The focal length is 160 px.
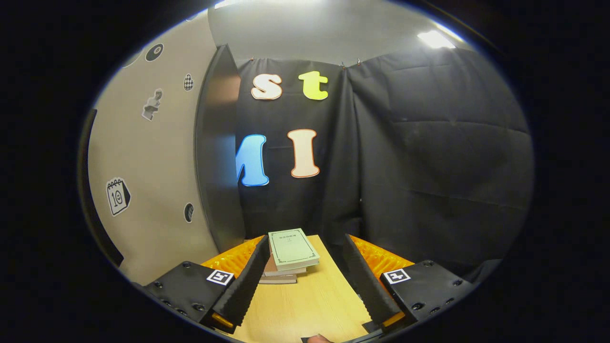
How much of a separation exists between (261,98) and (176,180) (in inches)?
28.70

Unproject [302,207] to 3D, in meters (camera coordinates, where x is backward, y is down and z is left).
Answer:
(-0.851, 0.209, 0.019)

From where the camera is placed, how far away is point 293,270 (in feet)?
1.337

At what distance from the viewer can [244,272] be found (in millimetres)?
73

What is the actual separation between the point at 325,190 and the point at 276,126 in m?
0.491

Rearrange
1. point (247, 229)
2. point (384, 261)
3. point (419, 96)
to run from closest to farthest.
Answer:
1. point (384, 261)
2. point (419, 96)
3. point (247, 229)

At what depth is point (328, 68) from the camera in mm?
821

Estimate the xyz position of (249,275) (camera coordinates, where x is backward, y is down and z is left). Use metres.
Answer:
(-0.075, 0.076, 0.038)

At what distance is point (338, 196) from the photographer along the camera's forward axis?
862 millimetres

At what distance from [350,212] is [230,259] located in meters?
0.849

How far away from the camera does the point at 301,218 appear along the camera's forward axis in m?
0.860

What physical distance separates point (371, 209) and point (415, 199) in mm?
241

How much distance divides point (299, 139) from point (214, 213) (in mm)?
619

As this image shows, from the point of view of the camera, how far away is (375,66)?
62.0 cm

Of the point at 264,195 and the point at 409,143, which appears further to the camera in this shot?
the point at 264,195

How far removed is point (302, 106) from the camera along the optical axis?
80.2cm

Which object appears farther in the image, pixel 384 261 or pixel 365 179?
pixel 365 179

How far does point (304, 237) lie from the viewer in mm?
572

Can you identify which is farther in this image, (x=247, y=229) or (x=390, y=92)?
(x=247, y=229)

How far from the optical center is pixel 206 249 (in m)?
0.253

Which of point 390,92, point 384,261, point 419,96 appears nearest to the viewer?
point 384,261

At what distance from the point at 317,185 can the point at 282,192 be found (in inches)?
7.85

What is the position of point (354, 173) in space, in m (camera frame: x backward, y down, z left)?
(-0.814, -0.013, -0.267)
